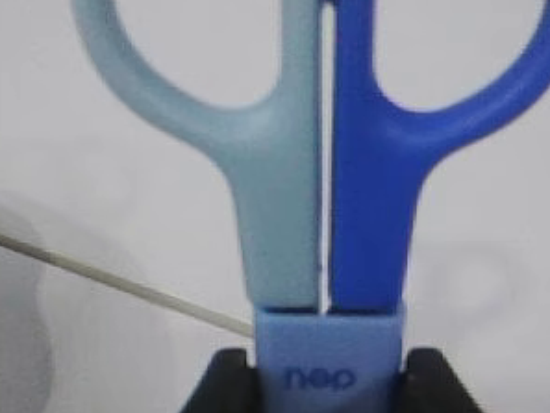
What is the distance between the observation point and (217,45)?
1.451 ft

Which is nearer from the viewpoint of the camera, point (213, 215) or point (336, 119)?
point (336, 119)

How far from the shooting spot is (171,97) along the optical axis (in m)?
0.100

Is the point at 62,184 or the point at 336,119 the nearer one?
the point at 336,119

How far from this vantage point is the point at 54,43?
45.7cm

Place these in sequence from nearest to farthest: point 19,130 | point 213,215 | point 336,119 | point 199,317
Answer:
1. point 336,119
2. point 199,317
3. point 213,215
4. point 19,130

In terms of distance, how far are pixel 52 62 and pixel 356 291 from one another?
1.206ft

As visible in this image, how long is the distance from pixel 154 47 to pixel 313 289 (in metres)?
0.356

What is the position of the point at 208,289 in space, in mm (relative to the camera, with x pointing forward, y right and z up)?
(331, -24, -30)

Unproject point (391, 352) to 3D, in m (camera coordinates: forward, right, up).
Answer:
(0.108, 0.014, -0.017)

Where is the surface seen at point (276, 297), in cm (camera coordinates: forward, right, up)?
(10.7, 0.0, -1.1)

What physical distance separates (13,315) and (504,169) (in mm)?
194

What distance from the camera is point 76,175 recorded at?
0.384m

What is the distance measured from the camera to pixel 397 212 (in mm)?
102

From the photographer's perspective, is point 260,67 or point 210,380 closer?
point 210,380

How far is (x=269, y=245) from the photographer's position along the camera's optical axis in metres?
0.105

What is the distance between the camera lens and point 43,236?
0.360 m

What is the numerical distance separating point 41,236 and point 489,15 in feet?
0.770

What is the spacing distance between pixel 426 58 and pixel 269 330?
33.0cm

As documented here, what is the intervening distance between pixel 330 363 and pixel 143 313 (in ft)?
0.740

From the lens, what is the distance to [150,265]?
1.126 feet

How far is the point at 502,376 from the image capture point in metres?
0.291

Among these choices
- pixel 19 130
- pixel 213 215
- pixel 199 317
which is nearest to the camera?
pixel 199 317
